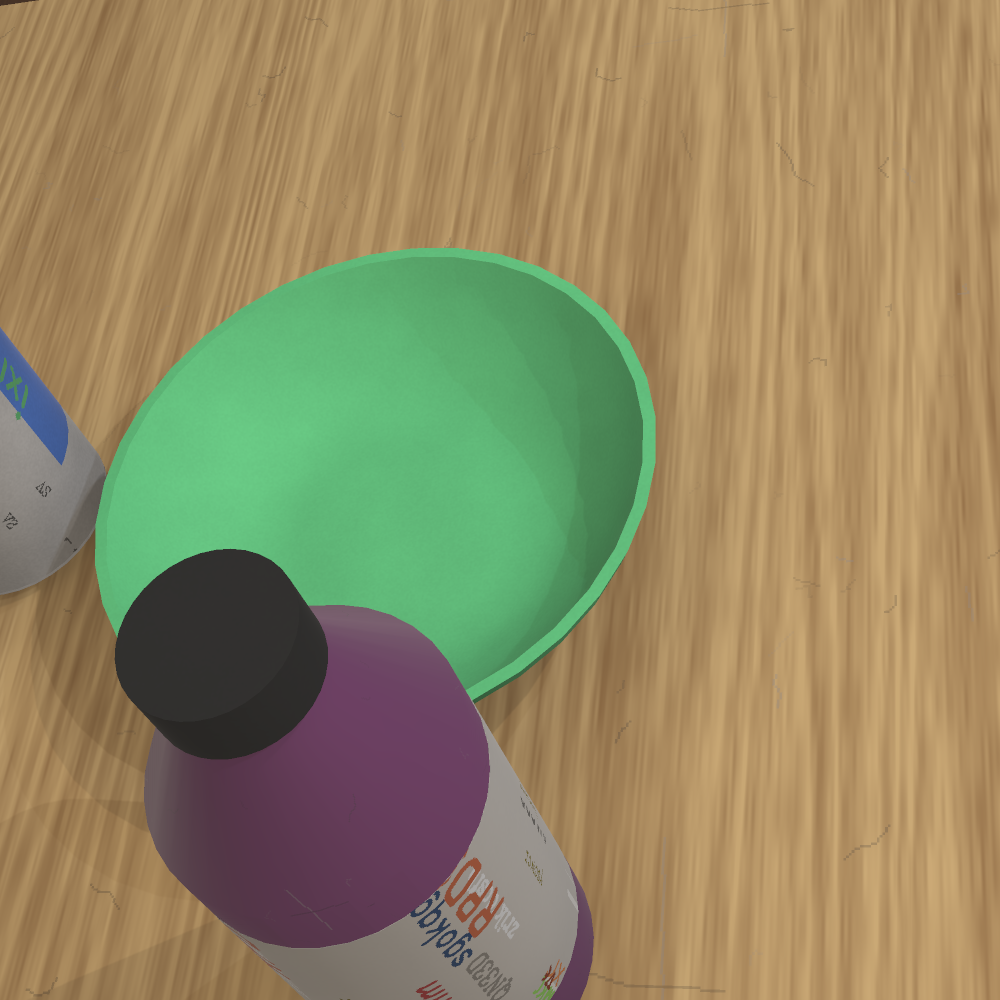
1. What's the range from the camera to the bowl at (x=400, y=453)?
Depth: 456mm.
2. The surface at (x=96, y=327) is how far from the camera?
I'd say 517mm.
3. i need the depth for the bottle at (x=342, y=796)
I'd say 281mm.
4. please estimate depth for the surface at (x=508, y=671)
Roughly 380mm.
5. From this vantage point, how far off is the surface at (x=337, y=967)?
I'd estimate 307mm.
